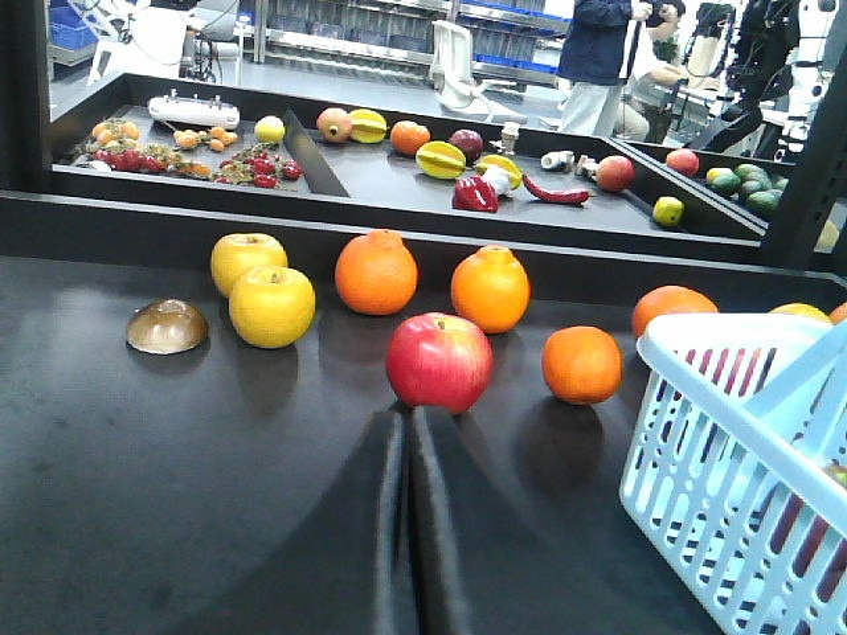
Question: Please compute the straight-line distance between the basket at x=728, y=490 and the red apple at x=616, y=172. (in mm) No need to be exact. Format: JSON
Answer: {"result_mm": 1137}

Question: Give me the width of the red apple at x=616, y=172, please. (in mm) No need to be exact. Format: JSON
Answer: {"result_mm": 81}

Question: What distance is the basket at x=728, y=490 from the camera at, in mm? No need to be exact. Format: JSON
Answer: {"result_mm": 403}

